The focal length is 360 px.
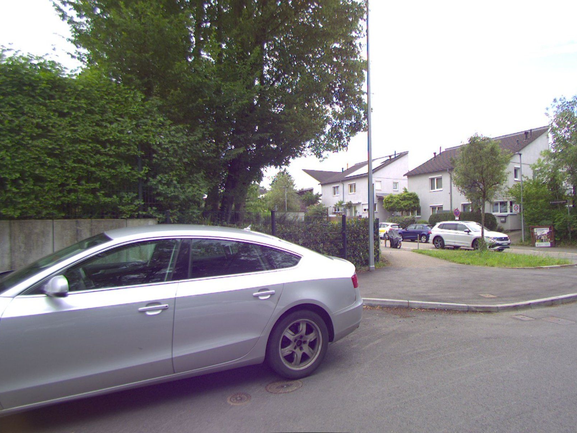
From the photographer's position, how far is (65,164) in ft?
18.9

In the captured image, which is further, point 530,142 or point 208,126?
point 530,142

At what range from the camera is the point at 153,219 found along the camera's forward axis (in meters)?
6.45

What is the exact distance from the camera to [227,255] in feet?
15.3

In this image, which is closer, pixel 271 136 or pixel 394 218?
pixel 271 136

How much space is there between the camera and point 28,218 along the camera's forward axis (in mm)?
5582

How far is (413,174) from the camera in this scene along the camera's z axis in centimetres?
3690

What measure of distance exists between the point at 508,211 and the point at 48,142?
31447 millimetres

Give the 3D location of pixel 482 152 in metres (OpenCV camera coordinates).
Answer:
(8.58, -2.73, 15.13)

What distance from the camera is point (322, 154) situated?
16202mm

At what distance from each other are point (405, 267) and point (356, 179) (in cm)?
3593

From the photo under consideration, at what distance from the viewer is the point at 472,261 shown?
40.3 ft

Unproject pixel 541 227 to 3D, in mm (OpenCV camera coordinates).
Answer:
(16868, 707, 22603)

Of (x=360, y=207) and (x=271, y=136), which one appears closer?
(x=271, y=136)

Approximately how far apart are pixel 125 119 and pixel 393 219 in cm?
3079

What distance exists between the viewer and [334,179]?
49.5 m

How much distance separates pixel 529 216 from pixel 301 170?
49185 mm

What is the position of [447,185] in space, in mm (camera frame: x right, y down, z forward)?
(15352, -2901, 33216)

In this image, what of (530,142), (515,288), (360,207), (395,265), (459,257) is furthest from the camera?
(360,207)

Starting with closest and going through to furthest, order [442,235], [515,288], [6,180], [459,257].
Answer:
[6,180], [515,288], [459,257], [442,235]

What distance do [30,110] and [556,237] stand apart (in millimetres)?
27573

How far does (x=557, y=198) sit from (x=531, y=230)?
2.52 metres

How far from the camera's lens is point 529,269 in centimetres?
985
